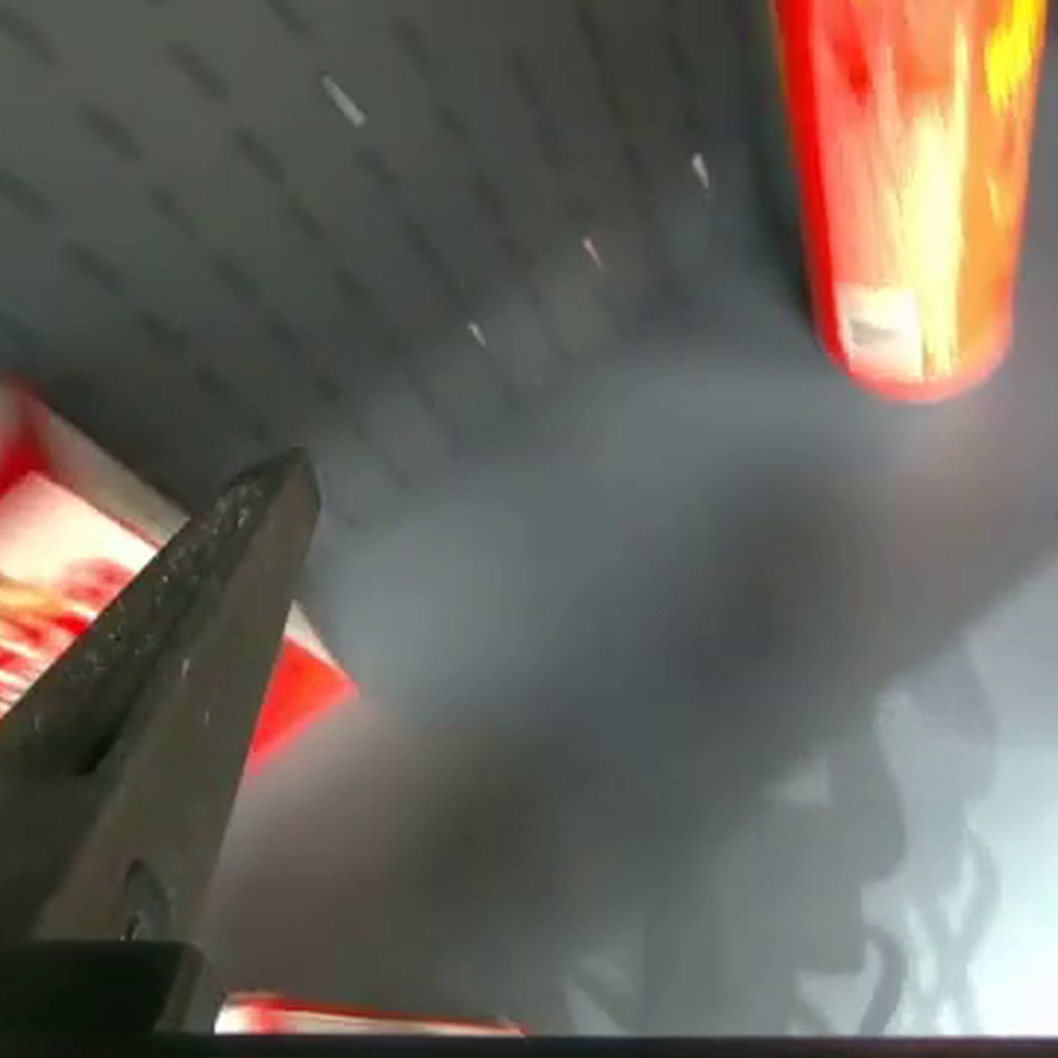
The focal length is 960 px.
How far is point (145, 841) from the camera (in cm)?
8.0
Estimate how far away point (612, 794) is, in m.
0.287
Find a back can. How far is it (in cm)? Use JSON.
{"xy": [909, 177], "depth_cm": 25.3}
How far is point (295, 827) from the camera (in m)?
0.307
